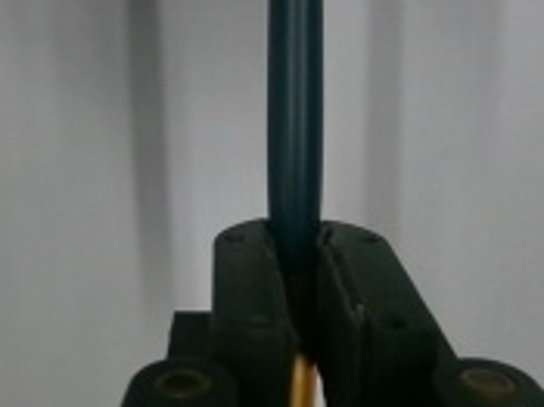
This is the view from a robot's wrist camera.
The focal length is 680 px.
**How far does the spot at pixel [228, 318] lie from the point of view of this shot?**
8 centimetres

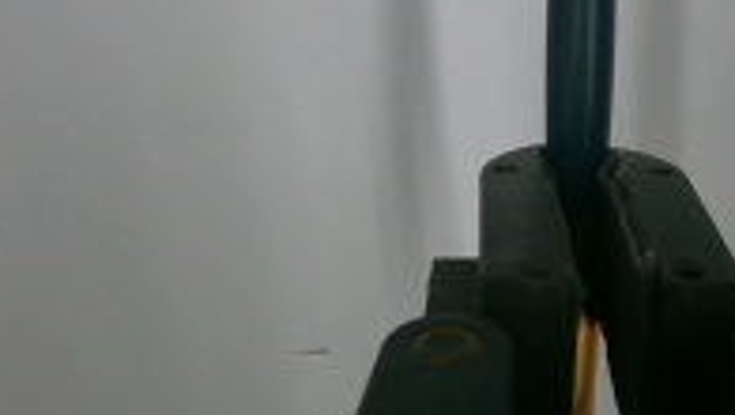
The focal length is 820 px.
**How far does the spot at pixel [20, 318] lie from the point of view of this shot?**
18 centimetres

